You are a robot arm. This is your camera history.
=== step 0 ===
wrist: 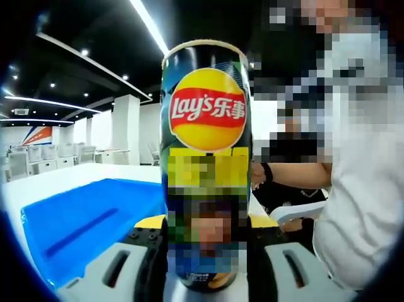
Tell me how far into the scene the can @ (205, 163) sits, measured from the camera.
Approx. 0.070 m
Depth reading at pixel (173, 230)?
Approx. 0.072 m
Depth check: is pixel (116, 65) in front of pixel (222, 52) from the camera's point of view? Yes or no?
No
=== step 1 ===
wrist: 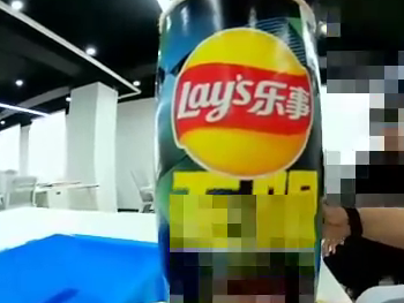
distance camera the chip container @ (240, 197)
Approx. 0.068 m
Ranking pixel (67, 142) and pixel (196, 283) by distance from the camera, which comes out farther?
Pixel (67, 142)
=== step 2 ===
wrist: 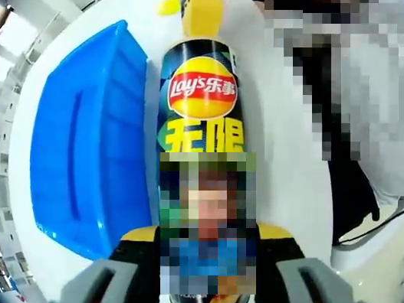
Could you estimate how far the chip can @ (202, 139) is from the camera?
Approx. 0.086 m
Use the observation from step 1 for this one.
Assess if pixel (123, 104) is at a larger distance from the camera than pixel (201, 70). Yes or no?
Yes
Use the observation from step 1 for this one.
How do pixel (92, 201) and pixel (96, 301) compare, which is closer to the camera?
Pixel (96, 301)
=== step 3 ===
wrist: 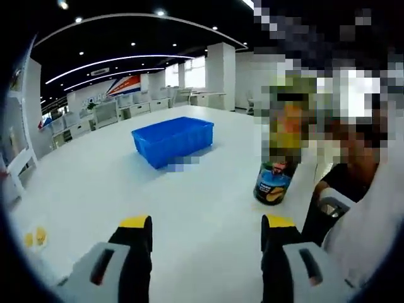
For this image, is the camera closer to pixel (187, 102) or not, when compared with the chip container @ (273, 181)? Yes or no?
No
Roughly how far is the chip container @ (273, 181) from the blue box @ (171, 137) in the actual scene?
Approx. 0.247 m
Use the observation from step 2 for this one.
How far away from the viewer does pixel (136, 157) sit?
Approx. 0.143 m
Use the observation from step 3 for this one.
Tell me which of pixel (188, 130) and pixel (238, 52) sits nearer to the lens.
Pixel (188, 130)
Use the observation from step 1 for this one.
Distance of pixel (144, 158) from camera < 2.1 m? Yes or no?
No
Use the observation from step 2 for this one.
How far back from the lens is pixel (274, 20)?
Approx. 0.159 m
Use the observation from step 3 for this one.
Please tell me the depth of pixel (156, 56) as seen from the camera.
Approx. 4.021 m
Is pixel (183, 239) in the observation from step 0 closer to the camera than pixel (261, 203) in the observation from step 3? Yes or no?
Yes
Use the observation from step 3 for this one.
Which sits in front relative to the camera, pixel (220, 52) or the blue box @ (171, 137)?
The blue box @ (171, 137)
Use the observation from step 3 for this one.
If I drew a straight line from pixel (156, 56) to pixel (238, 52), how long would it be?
Approx. 3.239 m
